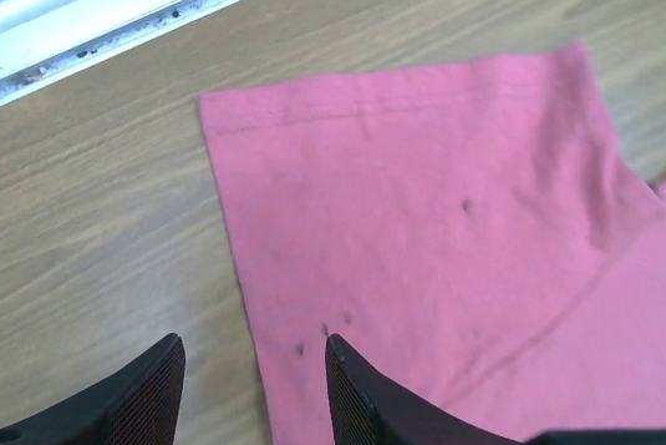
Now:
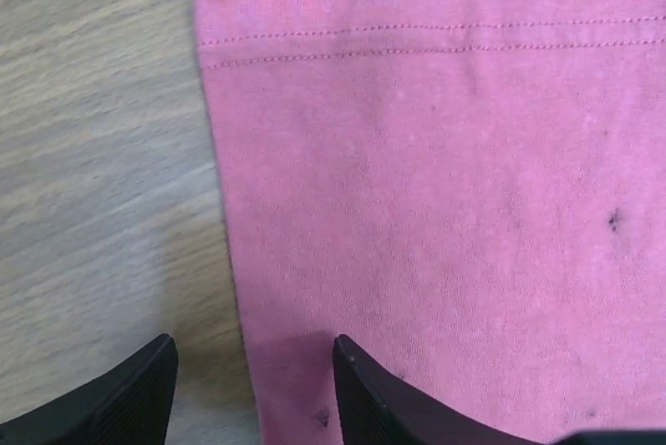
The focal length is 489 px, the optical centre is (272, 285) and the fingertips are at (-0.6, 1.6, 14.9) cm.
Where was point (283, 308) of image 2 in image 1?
[268, 279]
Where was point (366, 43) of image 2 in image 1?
[301, 115]
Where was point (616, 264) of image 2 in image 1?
[472, 232]
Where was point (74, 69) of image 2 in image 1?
[122, 152]
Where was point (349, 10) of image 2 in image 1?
[288, 98]
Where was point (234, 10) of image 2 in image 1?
[223, 104]
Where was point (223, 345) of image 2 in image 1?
[228, 312]
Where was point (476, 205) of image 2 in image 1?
[379, 203]
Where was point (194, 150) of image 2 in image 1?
[199, 191]
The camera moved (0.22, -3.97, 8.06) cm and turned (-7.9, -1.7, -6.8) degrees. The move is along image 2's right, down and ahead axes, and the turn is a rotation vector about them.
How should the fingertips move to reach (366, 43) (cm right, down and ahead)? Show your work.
In image 1: (301, 115)
Lens distortion: small, but there's too little parallax to triangulate reliably
Depth by eye ≈ 13.8 cm
Right of the camera = (x - centre x) · depth / focal length = (366 - 272) · 13.8 / 489 = 2.7 cm
Down from the camera = (y - centre y) · depth / focal length = (43 - 285) · 13.8 / 489 = -6.8 cm
Offset = (right, down, depth) - fingertips = (2.7, -6.8, 13.8) - (-0.6, 1.6, 14.9) = (3.3, -8.4, -1.1) cm
Between the fingers? no
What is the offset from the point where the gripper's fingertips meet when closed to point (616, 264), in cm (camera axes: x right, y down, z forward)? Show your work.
In image 1: (472, 232)
Lens distortion: small
Corrected for the turn = (472, 232) rotated by (7.9, 1.7, 6.8) degrees = (503, 187)
Parallax in x = 503 - 616 = -113 px
Pixels from centre = 503 - 272 = 231 px
Depth = (focal length · move right - pixels from centre · move ahead) / parallax = (489 · 0.22 - 231 · 8.06) / (-113) = (107.58 - 1861.86) / (-113) = -1754.28 / (-113) = 15.5 cm
Right of the camera ≈ 11.1 cm
Down from the camera ≈ -0.6 cm
Offset = (right, down, depth) - fingertips = (11.1, -0.6, 15.5) - (-0.6, 1.6, 14.9) = (11.7, -2.2, 0.6) cm
Between the fingers? no
